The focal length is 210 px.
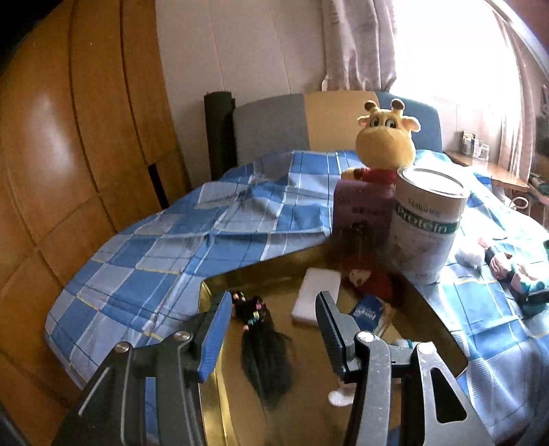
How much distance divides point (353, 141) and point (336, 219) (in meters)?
0.744

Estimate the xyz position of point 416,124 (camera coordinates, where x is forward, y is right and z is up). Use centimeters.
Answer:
(27.1, 25.7, 20.6)

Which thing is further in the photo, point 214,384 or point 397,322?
point 397,322

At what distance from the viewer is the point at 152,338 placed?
286mm

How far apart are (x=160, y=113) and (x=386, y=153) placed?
135.6 cm

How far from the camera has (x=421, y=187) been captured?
8.76 inches

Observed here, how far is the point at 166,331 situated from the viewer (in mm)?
299

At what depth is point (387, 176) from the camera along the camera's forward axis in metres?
0.342

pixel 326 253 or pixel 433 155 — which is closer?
pixel 326 253

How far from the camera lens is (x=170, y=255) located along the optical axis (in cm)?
48.6

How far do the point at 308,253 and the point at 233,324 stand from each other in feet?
0.538

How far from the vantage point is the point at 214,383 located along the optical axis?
8.36 inches

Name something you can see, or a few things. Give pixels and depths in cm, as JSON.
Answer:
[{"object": "black hairpiece", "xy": [264, 353], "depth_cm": 21.6}, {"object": "tin", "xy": [428, 223], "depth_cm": 23.3}, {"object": "gold tray", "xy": [428, 308], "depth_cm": 19.7}]

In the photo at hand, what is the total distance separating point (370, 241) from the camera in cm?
35.6

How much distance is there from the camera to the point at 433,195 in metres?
0.211

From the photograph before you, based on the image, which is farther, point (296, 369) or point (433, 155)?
point (433, 155)

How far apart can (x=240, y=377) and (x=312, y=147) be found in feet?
3.189

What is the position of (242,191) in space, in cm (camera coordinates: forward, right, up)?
(70.4, -10.4, 16.3)
